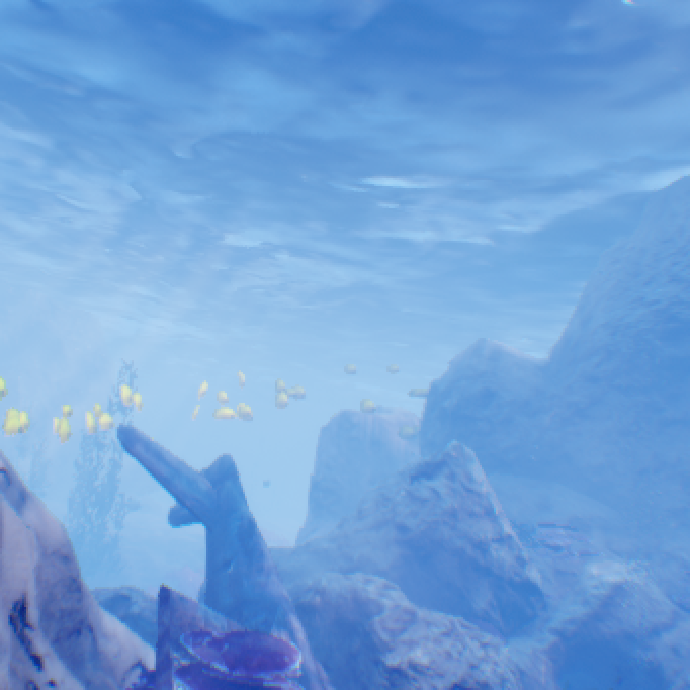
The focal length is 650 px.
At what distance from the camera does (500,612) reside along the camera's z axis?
13.2 metres

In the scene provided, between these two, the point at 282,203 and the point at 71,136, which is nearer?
the point at 71,136

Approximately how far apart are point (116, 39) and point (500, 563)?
13454mm

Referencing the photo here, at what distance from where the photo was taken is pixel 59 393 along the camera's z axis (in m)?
40.0

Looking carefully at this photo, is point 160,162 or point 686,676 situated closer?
point 686,676

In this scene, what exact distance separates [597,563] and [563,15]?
10266 millimetres

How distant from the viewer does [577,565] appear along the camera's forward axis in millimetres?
14076

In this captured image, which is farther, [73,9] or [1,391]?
[73,9]

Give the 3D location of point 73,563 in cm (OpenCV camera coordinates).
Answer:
(-300, 237, 701)

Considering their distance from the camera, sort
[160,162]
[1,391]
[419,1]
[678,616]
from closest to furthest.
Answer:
[1,391]
[419,1]
[678,616]
[160,162]

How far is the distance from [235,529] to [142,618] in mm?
2071

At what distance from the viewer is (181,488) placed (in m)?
12.2

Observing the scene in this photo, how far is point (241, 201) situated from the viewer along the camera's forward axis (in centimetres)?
2191

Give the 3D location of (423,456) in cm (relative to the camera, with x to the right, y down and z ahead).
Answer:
(152, 225, 1450)

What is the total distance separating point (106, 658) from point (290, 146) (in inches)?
541

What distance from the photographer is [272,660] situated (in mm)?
6636

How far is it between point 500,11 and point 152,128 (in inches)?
385

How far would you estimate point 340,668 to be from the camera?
1019 cm

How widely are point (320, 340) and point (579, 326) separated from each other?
91.6ft

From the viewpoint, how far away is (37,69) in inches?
573

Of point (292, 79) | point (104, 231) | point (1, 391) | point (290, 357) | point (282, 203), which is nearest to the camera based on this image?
point (1, 391)

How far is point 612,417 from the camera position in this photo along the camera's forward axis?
17.3 m

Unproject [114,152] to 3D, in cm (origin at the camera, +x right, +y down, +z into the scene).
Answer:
(-725, -604, 1887)
